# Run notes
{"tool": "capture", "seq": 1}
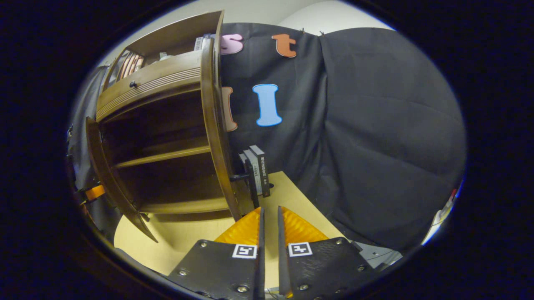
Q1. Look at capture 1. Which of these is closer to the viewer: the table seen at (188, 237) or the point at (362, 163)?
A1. The table seen at (188, 237)

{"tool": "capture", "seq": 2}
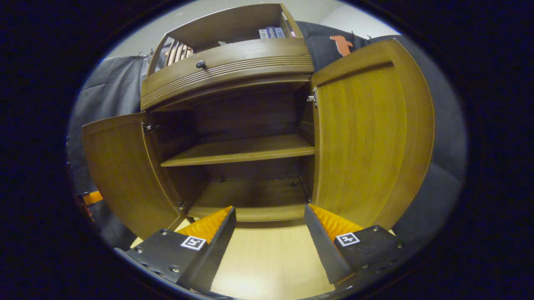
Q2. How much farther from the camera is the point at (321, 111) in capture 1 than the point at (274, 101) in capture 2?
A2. 29.7 cm

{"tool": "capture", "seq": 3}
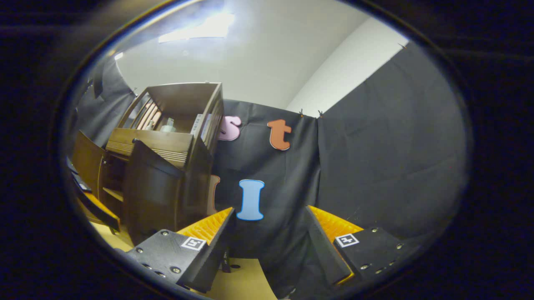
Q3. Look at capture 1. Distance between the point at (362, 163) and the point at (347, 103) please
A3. 44.6 cm

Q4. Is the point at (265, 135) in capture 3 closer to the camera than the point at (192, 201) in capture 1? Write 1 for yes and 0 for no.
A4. 0

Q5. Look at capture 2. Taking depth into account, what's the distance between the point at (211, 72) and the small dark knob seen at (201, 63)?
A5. 4.3 cm

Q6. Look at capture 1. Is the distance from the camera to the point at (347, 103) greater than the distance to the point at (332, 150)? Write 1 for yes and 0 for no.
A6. 0

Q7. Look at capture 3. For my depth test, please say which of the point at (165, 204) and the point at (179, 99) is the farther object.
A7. The point at (179, 99)

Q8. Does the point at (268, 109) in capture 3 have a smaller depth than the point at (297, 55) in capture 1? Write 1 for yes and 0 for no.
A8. 0

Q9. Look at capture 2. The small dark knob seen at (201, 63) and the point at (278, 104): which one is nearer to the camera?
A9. The small dark knob seen at (201, 63)

